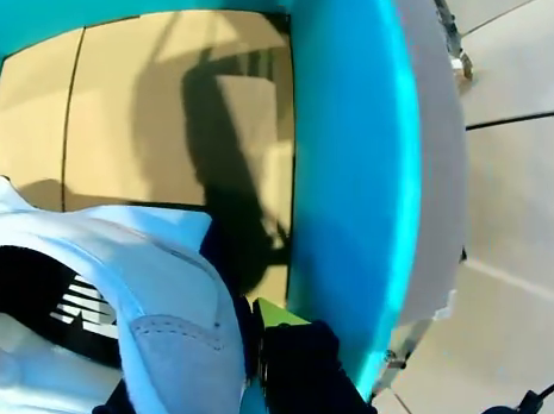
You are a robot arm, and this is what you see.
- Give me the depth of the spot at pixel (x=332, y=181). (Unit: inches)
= 5
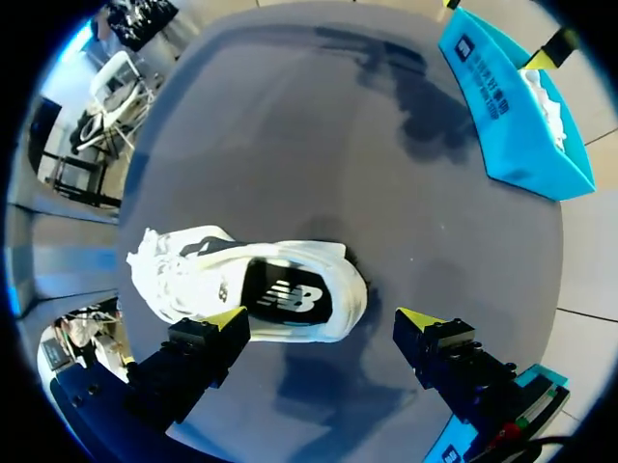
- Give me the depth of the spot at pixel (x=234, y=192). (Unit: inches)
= 9
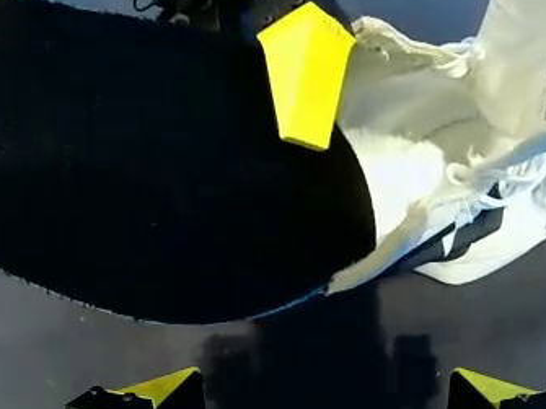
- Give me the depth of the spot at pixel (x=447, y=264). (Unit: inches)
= 6
